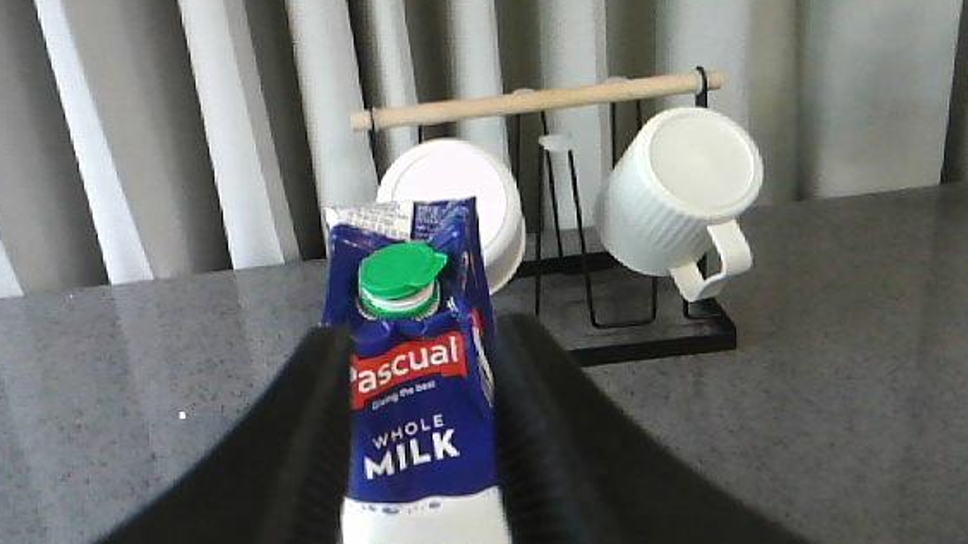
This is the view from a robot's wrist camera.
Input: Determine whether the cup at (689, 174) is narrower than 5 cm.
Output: No.
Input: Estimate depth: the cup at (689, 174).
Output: 48.5 cm.
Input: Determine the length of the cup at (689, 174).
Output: 11.2 cm.
